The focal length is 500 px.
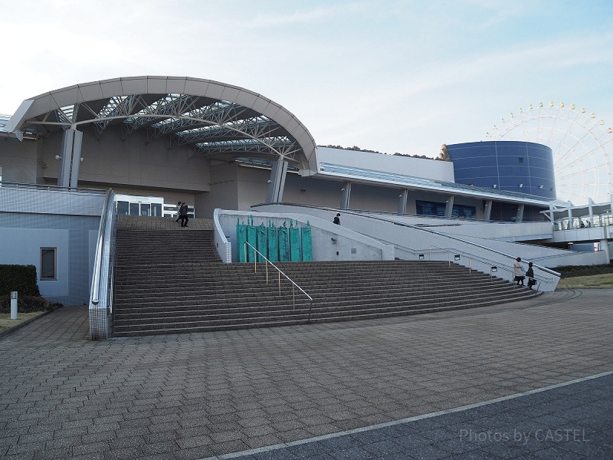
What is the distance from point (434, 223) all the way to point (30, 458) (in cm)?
3837

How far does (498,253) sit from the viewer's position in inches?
878

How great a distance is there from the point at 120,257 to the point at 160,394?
42.8 ft

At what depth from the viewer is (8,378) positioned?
7137 mm

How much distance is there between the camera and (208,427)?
495 centimetres

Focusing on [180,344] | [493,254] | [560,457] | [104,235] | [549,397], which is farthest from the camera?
[493,254]

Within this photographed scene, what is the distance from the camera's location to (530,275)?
20.9 meters

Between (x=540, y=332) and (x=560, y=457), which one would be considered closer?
(x=560, y=457)

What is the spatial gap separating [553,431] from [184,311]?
395 inches

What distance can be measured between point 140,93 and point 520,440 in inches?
978

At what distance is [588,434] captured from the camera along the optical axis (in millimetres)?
4391

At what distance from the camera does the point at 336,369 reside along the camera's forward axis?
7.57 m

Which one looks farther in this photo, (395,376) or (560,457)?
(395,376)

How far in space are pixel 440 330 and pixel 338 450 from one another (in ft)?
24.8

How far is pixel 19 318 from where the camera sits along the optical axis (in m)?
13.7

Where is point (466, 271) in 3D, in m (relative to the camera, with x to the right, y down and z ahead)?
(6.80, 1.77, 21.34)

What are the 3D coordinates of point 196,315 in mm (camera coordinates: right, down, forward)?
(-2833, 2202, 12898)

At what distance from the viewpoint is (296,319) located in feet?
44.4

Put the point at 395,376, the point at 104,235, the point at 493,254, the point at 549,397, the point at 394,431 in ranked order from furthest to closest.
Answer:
the point at 493,254, the point at 104,235, the point at 395,376, the point at 549,397, the point at 394,431

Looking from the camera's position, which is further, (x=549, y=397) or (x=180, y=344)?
(x=180, y=344)

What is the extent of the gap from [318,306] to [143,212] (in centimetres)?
2147

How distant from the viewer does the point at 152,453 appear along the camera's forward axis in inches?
170

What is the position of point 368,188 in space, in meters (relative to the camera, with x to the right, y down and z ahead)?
(5.74, -3.88, 46.75)
